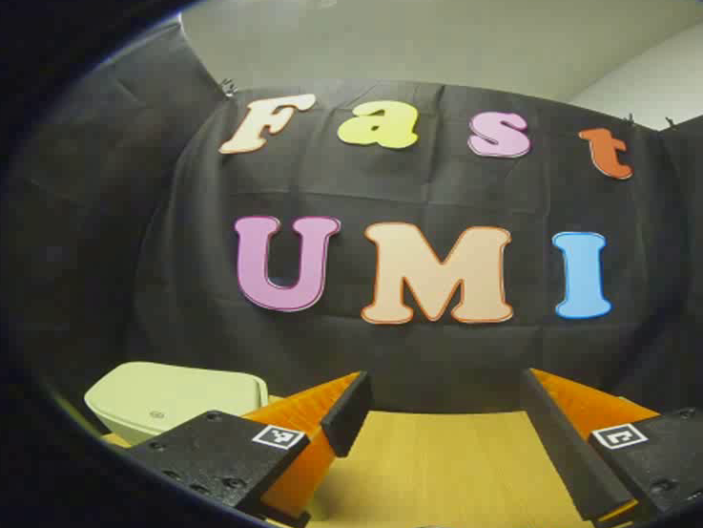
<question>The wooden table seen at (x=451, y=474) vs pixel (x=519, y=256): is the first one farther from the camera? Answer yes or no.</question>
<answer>No.</answer>
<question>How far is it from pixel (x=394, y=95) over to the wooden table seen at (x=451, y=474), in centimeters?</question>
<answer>Just about 113.2 centimeters.</answer>
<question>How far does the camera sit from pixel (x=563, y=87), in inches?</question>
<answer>It's 63.1 inches away.</answer>
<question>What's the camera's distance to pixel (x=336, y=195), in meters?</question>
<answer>0.749 meters from the camera.</answer>
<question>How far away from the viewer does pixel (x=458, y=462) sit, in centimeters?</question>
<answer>I'd estimate 45.5 centimeters.</answer>
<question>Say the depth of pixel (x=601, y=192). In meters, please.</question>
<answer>That's 0.517 meters.</answer>
